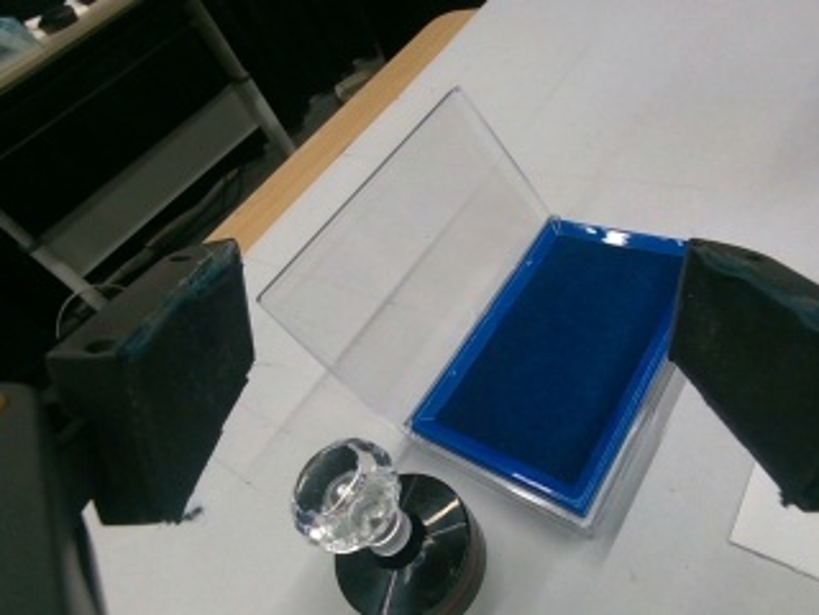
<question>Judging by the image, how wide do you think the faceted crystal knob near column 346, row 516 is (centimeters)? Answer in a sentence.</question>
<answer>In reality, the faceted crystal knob near column 346, row 516 is 3 centimetres wide.</answer>
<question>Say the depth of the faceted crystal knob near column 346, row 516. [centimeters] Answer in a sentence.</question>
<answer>The scene depth at the faceted crystal knob near column 346, row 516 is 16 centimetres.</answer>
